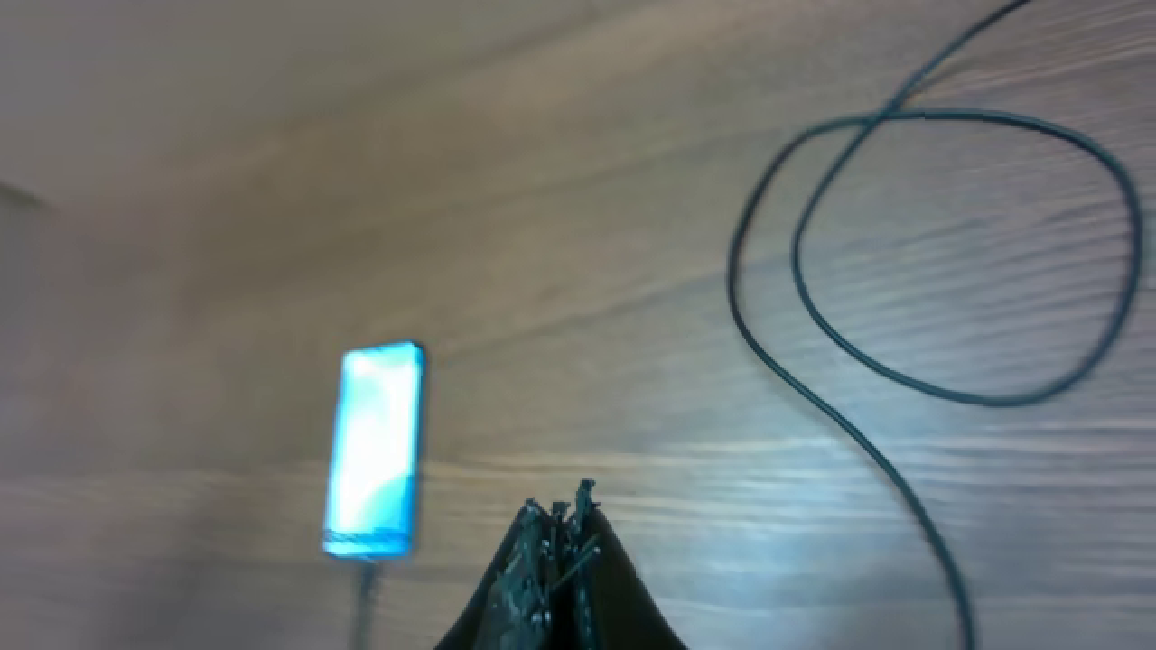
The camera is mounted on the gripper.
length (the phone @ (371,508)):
157 mm.
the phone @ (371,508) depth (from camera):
425 mm.
